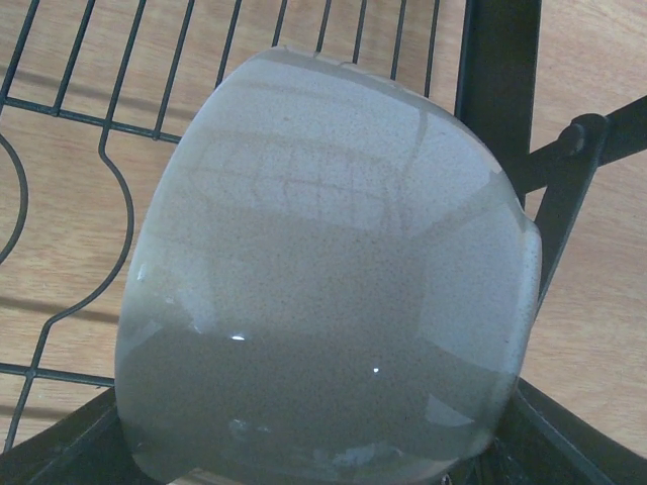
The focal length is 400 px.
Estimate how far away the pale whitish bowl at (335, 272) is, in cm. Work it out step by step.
Physical span ~ 7.1 cm
Opposite edges: (138, 241), (526, 344)
Span in the image = sqrt((526 - 138)**2 + (344 - 241)**2) = 401 px
Distance from the camera = focal length * physical span / span in the image = 400 * 7.1 / 401 = 7.1 cm
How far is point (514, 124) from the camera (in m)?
0.135
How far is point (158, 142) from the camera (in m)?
0.173
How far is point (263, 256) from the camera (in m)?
0.066
